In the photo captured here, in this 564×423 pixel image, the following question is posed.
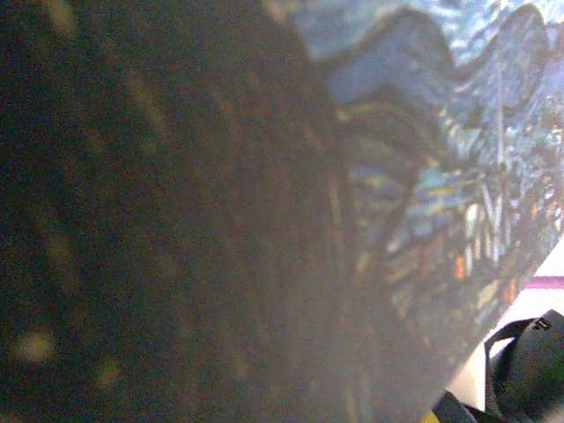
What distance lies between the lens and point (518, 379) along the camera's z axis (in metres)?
0.193

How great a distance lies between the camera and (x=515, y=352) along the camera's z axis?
202 millimetres

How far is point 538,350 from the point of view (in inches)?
7.67

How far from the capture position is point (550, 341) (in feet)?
0.636

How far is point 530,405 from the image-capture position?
0.185 m

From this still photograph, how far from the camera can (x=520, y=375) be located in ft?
0.635

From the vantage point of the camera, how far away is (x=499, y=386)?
196 millimetres
